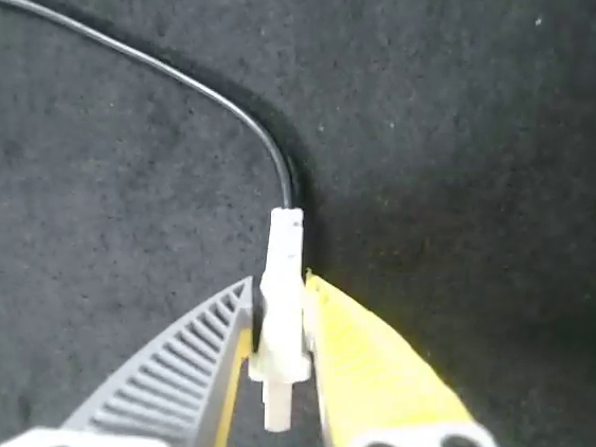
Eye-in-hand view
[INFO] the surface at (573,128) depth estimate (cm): 11.0
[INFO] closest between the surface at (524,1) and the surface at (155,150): surface at (524,1)
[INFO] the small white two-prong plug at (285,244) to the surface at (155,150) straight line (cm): 4.3
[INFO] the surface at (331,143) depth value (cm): 11.9
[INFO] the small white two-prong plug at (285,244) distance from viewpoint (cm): 12.0
